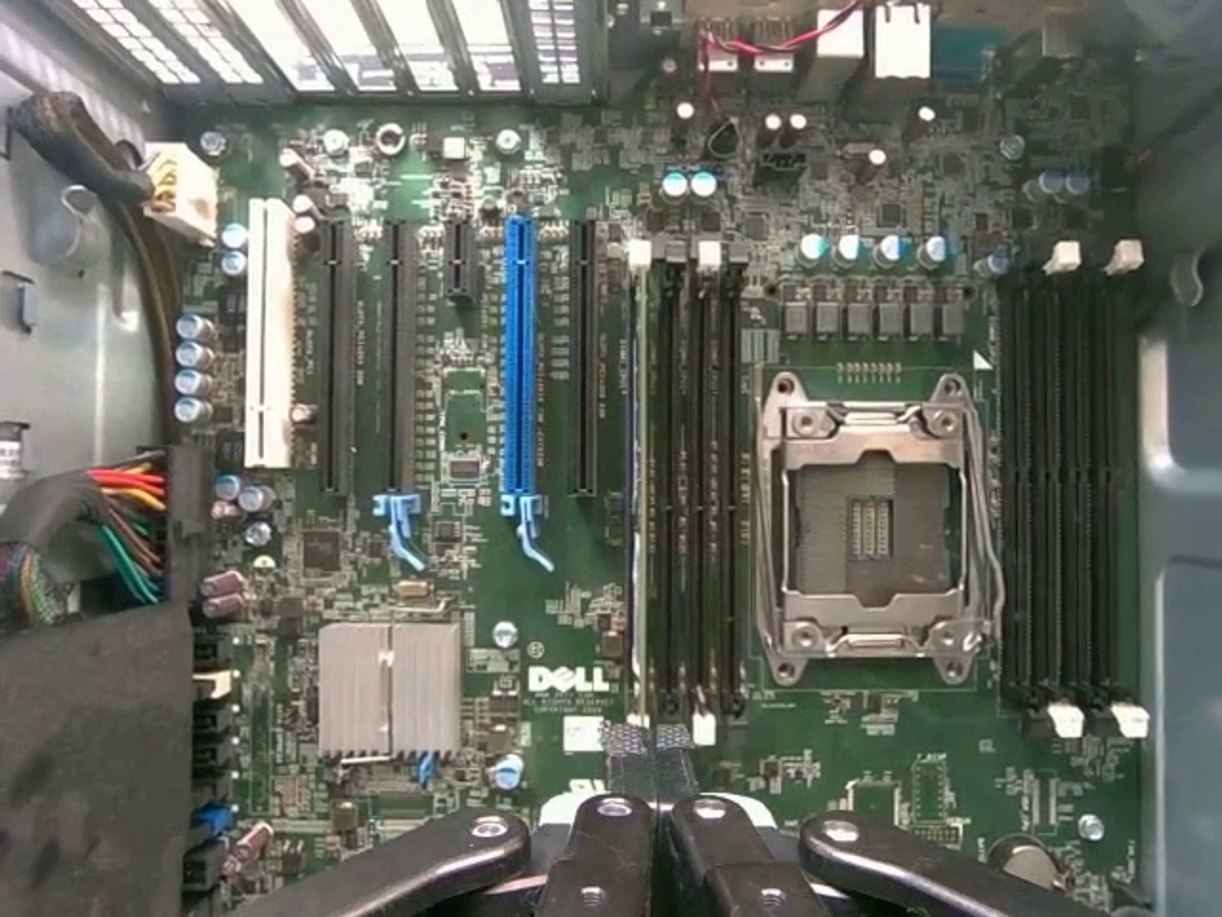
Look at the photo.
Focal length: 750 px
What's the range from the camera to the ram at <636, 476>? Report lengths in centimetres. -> 25cm, roughly.
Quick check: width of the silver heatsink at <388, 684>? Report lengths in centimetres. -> 4cm
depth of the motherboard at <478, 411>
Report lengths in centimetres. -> Somewhere near 25cm.
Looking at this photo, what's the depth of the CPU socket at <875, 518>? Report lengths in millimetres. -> Its depth is about 251mm.
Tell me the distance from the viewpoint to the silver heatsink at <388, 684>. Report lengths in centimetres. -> Around 24cm.
